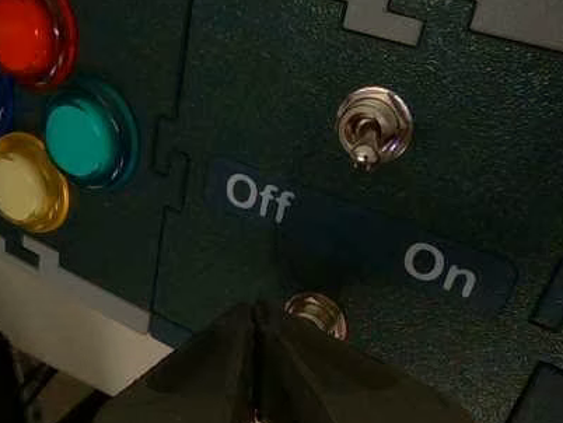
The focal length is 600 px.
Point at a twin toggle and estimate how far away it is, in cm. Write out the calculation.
Location: (370, 130)
Edges: (359, 88), (388, 161)
Apparent span = sqrt((388 - 359)^2 + (161 - 88)^2) = 79 px
True span: about 1.7 cm
Distance = focal length * true span / apparent span = 600 * 1.7 / 79 = 12.9 cm
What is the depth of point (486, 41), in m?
0.117
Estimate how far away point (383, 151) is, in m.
0.133
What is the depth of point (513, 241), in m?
0.127
